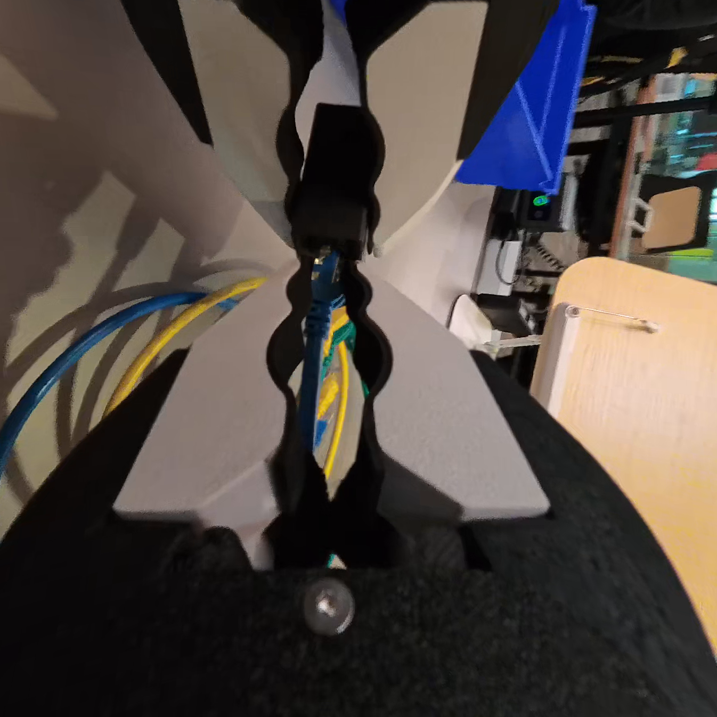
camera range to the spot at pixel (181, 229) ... 21.0 centimeters
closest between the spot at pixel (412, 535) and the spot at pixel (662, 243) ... The spot at pixel (412, 535)
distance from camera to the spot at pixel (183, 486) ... 6.8 centimeters
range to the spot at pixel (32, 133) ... 14.9 centimeters
